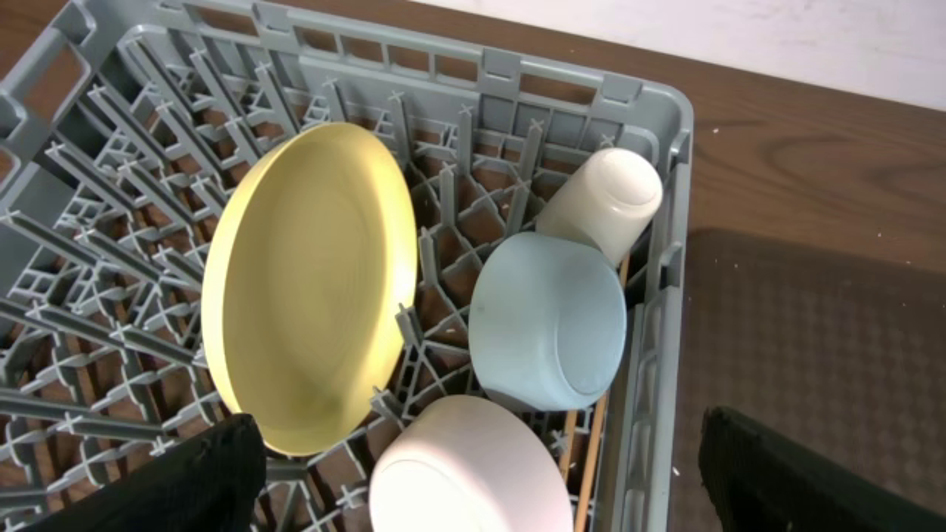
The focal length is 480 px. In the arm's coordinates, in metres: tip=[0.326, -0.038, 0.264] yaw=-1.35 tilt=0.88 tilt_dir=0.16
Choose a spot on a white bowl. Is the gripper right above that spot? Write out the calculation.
White bowl: at (472, 473)
Where the gripper would land: (450, 462)
Gap right in the image: about 0.010 m
Gap up in the image: about -0.005 m
Image right, in the arm's axes = (cos(yaw), sin(yaw)) = (cos(-1.35), sin(-1.35)) = (0.219, -0.976)
Image up, in the arm's axes = (-sin(yaw), cos(yaw)) = (0.976, 0.219)
Move = gap right * image right + gap up * image up = 0.010 * (0.219, -0.976) + (-0.005) * (0.976, 0.219) = (-0.003, -0.011) m
New position = tip + move = (0.326, -0.038) + (-0.003, -0.011) = (0.323, -0.049) m
Distance to move = sqrt((-0.003)^2 + (-0.011)^2) = 0.011 m
Lined up (within 0.02 m)? 0.011 < 0.02, so yes
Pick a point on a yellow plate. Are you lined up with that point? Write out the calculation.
Yellow plate: at (309, 281)
Where the gripper would land: (450, 462)
Gap right in the image: about -0.085 m
Gap up in the image: about 0.097 m
Image right, in the arm's axes = (cos(yaw), sin(yaw)) = (cos(-1.35), sin(-1.35)) = (0.219, -0.976)
Image up, in the arm's axes = (-sin(yaw), cos(yaw)) = (0.976, 0.219)
Move = gap right * image right + gap up * image up = -0.085 * (0.219, -0.976) + 0.097 * (0.976, 0.219) = (0.076, 0.104) m
New position = tip + move = (0.326, -0.038) + (0.076, 0.104) = (0.402, 0.066) m
Distance to move = sqrt(0.076^2 + 0.104^2) = 0.129 m
Lined up (within 0.02 m)? 0.129 >= 0.02, so no
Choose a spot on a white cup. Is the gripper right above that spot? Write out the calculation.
White cup: at (609, 200)
Where the gripper would land: (450, 462)
Gap right in the image: about 0.100 m
Gap up in the image: about 0.162 m
Image right, in the arm's axes = (cos(yaw), sin(yaw)) = (cos(-1.35), sin(-1.35)) = (0.219, -0.976)
Image up, in the arm's axes = (-sin(yaw), cos(yaw)) = (0.976, 0.219)
Move = gap right * image right + gap up * image up = 0.100 * (0.219, -0.976) + 0.162 * (0.976, 0.219) = (0.180, -0.062) m
New position = tip + move = (0.326, -0.038) + (0.180, -0.062) = (0.506, -0.100) m
Distance to move = sqrt(0.180^2 + (-0.062)^2) = 0.190 m
Lined up (within 0.02 m)? 0.190 >= 0.02, so no
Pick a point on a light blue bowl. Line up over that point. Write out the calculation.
Light blue bowl: at (550, 319)
Where the gripper would land: (450, 462)
Gap right in the image: about 0.052 m
Gap up in the image: about 0.071 m
Image right, in the arm's axes = (cos(yaw), sin(yaw)) = (cos(-1.35), sin(-1.35)) = (0.219, -0.976)
Image up, in the arm's axes = (-sin(yaw), cos(yaw)) = (0.976, 0.219)
Move = gap right * image right + gap up * image up = 0.052 * (0.219, -0.976) + 0.071 * (0.976, 0.219) = (0.081, -0.035) m
New position = tip + move = (0.326, -0.038) + (0.081, -0.035) = (0.407, -0.073) m
Distance to move = sqrt(0.081^2 + (-0.035)^2) = 0.088 m
Lined up before the move (within 0.02 m)? 0.088 >= 0.02, so no
